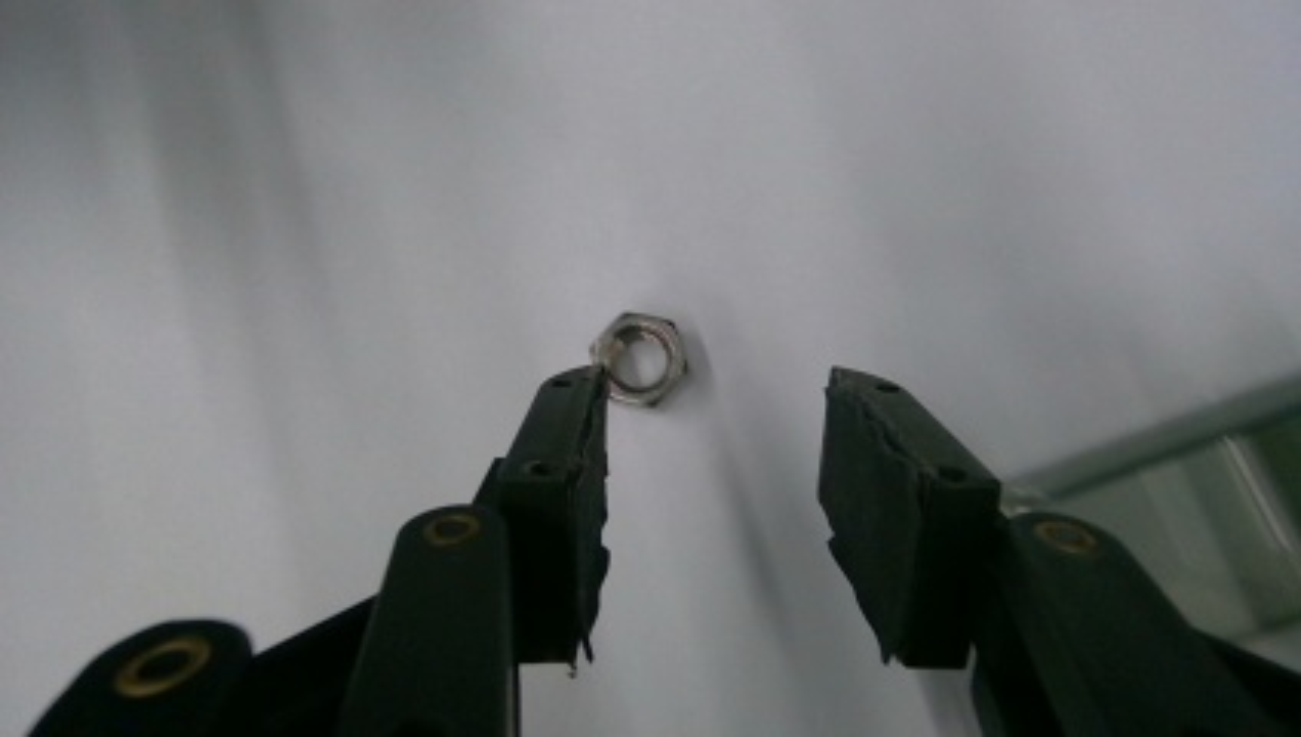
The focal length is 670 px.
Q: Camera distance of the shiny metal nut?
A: 15.4 cm.
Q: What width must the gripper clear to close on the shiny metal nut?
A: 2.2 cm.
